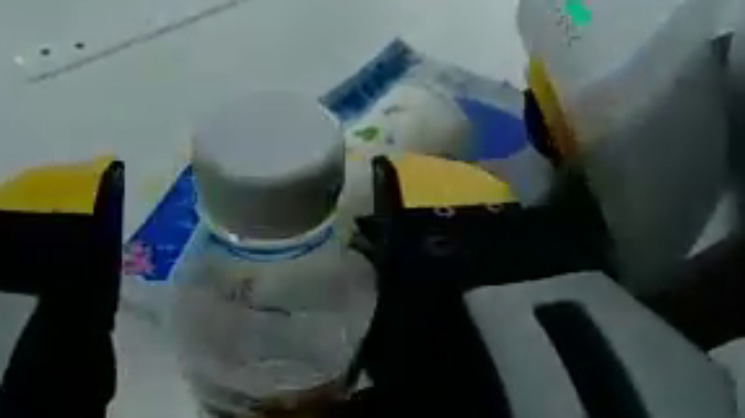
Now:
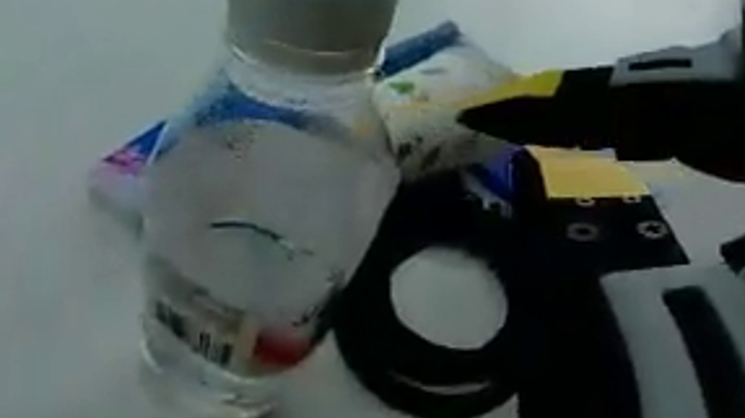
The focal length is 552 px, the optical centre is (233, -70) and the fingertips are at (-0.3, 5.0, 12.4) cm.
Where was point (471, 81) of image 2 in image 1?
[425, 115]
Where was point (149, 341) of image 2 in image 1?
out of view
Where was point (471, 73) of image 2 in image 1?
[425, 105]
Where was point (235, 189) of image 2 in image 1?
[245, 324]
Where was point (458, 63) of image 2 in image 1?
[412, 96]
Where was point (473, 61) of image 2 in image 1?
[426, 86]
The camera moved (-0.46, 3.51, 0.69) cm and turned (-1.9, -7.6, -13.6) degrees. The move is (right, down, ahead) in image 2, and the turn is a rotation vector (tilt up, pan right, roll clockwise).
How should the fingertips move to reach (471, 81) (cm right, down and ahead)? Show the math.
Same point in image 1: (425, 115)
Lens distortion: too large to triangulate
Depth ~ 24.7 cm
Right of the camera ~ 11.7 cm
Down from the camera ~ 7.5 cm
Offset = (right, down, depth) - fingertips = (11.7, 7.5, 24.7) - (-0.3, 5.0, 12.4) = (12.0, 2.5, 12.3) cm
Would the fingertips close on that exact spot? no
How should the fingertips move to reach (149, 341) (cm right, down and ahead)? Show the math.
Same point in image 1: out of view, so can't triangulate
Depth ~ 13.1 cm
Right of the camera ~ -2.6 cm
Down from the camera ~ 12.4 cm
Offset = (right, down, depth) - fingertips = (-2.6, 12.4, 13.1) - (-0.3, 5.0, 12.4) = (-2.3, 7.4, 0.7) cm
Would the fingertips close on that exact spot? no
